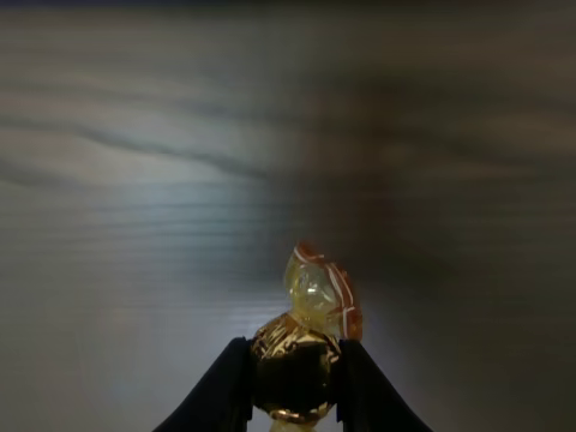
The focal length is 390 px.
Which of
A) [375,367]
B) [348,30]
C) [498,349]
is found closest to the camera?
[375,367]

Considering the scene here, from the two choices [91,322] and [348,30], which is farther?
[91,322]

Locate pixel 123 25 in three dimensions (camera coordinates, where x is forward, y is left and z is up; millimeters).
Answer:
(110, 46, 53)

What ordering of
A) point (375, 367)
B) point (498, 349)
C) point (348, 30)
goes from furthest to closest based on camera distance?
1. point (498, 349)
2. point (348, 30)
3. point (375, 367)

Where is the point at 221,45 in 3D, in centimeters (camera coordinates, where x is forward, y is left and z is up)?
(11.1, 1.8, 4.8)

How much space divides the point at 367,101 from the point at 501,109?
0.129 feet

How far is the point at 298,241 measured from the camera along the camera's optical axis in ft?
0.406

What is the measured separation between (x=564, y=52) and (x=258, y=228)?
0.103 metres

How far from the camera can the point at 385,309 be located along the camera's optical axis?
0.421 feet

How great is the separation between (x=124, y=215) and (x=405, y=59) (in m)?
0.096

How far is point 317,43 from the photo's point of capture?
10.9cm

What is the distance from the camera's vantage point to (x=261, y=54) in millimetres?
111

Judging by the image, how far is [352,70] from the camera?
0.364ft

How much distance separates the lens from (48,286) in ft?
0.431

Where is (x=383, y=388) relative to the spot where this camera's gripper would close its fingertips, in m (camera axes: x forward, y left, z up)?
(-0.030, -0.012, 0.000)

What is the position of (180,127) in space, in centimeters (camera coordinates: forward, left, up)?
(11.7, 3.1, 2.6)

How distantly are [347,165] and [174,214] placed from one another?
0.055 m

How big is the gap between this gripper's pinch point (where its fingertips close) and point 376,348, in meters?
0.046

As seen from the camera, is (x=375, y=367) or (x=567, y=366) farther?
(x=567, y=366)

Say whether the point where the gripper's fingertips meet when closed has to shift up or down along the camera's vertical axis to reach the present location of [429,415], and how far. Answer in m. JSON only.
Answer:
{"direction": "down", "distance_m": 0.042}

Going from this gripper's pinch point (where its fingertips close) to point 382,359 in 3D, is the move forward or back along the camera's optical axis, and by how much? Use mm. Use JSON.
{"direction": "forward", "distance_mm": 36}

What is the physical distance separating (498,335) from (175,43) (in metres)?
0.136

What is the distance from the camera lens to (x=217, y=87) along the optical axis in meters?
0.113

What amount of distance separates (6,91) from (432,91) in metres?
0.123

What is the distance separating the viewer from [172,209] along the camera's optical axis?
0.403 ft

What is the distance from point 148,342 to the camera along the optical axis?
134mm
